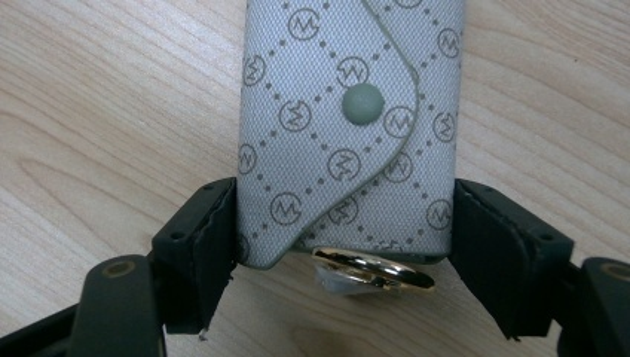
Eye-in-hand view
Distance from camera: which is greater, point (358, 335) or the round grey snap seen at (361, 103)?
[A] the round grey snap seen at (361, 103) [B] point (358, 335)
B
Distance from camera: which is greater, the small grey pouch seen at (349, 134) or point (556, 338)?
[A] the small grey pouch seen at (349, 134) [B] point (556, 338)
B
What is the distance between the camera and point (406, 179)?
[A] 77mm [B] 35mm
A
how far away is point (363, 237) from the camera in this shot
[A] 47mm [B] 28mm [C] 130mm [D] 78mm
D
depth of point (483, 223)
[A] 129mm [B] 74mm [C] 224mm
B
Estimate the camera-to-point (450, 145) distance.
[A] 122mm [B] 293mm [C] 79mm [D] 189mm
C
